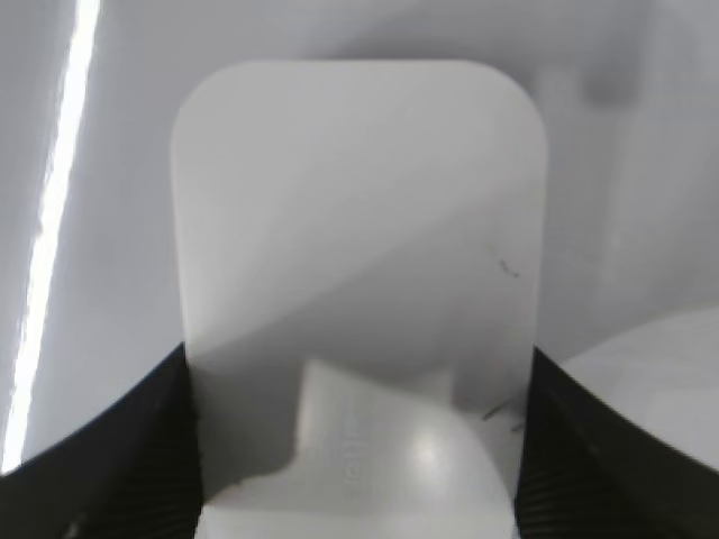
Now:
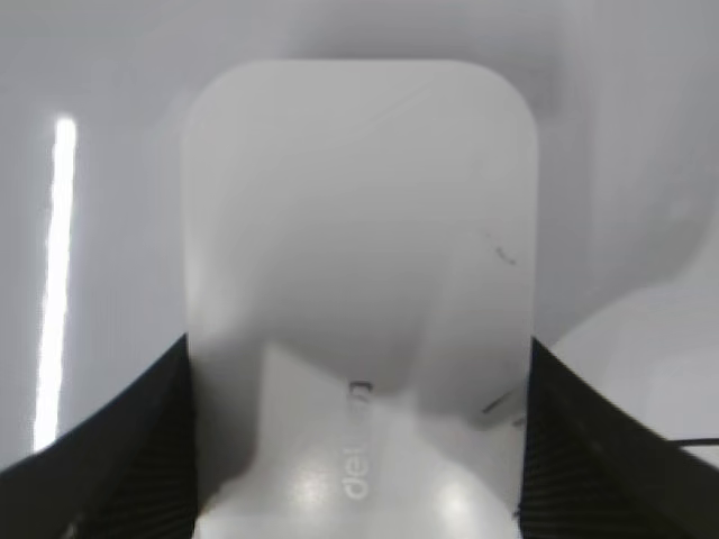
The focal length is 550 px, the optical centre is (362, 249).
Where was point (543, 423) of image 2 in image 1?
on the gripper
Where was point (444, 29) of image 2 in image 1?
out of view
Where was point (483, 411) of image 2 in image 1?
moved
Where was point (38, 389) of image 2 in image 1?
out of view
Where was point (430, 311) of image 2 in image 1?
out of view
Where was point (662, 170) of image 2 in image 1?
out of view
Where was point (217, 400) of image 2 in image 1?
moved
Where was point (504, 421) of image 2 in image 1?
moved
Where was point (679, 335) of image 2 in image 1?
out of view
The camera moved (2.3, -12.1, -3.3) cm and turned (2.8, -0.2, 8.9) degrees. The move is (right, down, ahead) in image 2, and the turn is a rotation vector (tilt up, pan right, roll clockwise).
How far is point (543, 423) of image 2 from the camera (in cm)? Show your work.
In image 1: it moves with the camera, so can't triangulate
Estimated depth ≈ 9.2 cm
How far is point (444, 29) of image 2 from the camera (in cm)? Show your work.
In image 1: out of view, so can't triangulate
Estimated depth ≈ 12.2 cm
